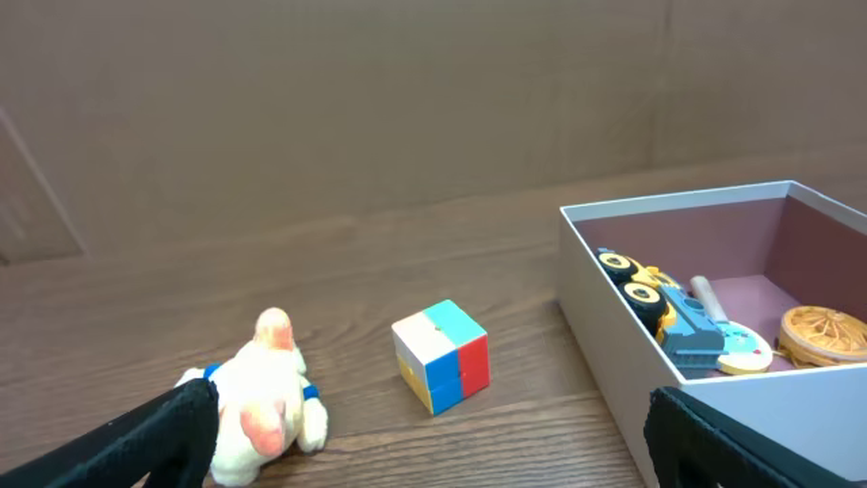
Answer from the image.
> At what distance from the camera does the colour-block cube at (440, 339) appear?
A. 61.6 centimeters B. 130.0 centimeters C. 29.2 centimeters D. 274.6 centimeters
C.
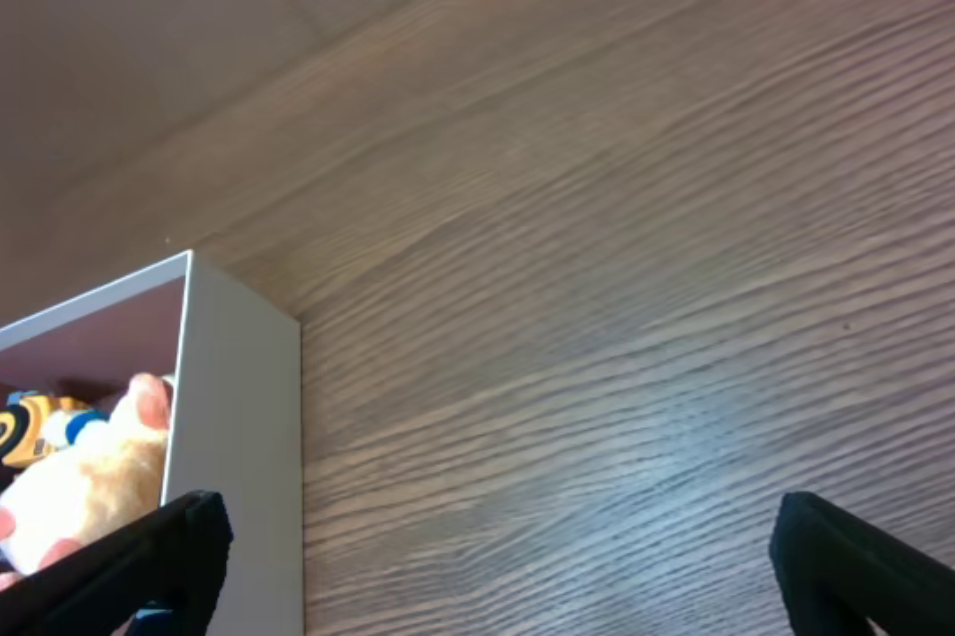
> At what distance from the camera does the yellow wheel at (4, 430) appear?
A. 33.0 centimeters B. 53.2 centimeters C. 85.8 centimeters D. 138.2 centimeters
A.
